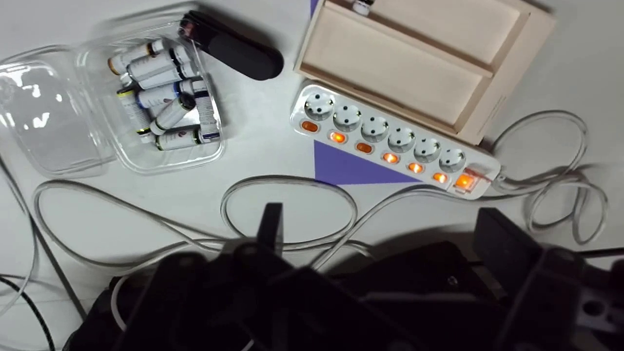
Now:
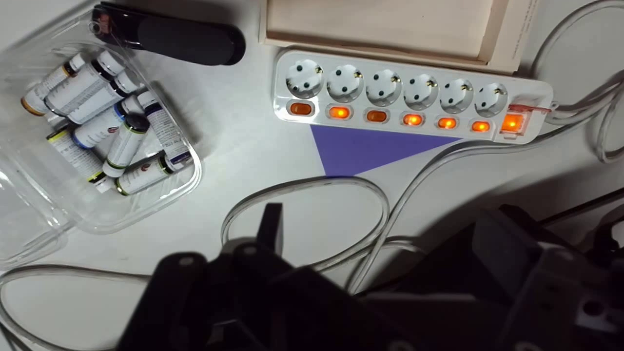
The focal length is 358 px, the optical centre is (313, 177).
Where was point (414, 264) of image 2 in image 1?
[363, 266]
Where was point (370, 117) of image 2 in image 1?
[359, 147]
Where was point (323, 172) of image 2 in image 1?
[314, 176]
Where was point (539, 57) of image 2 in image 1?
[500, 139]
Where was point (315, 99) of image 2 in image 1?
[322, 123]
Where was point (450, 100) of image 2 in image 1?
[423, 151]
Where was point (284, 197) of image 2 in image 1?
[279, 186]
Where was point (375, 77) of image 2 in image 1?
[371, 119]
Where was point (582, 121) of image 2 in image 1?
[521, 195]
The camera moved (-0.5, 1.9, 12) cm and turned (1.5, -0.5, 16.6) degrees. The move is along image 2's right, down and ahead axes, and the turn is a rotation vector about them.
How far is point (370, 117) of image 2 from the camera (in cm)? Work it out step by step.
Same point in image 1: (359, 147)
Lens distortion: small
Corrected for the turn = (359, 147) rotated by (-1.5, 0.5, -16.6) degrees = (353, 144)
Disparity in y = 144 − 117 = 27 px
Pixels from centre = 144 − 177 = -33 px
Depth = (focal length × move down − pixels from centre × move ahead) / disparity = (358 × 1.9 − (-33) × 12) / 27 = (680.2 − (-396)) / 27 = 1076.2 / 27 = 39.9 cm
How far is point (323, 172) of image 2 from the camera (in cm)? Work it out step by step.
Same point in image 1: (314, 176)
Lens distortion: small
Corrected for the turn = (314, 176) rotated by (-1.5, 0.5, -16.6) degrees = (318, 185)
Disparity in y = 185 − 172 = 13 px
Pixels from centre = 185 − 177 = 8 px
Depth = (focal length × move down − pixels from centre × move ahead) / disparity = (358 × 1.9 − 8 × 12) / 13 = (680.2 − 96) / 13 = 584.2 / 13 = 44.9 cm
